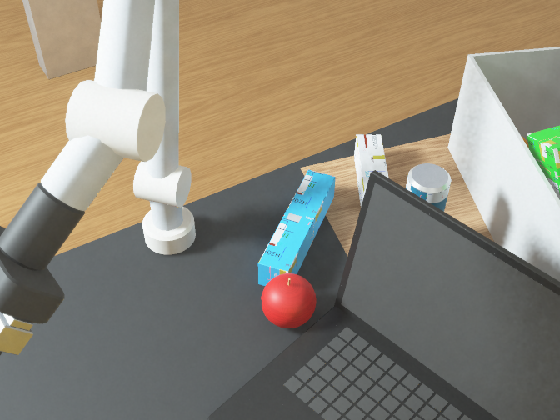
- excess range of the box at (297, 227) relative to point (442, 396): 14.2 cm
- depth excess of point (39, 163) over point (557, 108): 94.1 cm
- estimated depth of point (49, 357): 89.1 cm
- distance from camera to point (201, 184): 202.4 cm
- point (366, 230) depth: 84.9 cm
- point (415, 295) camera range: 83.2 cm
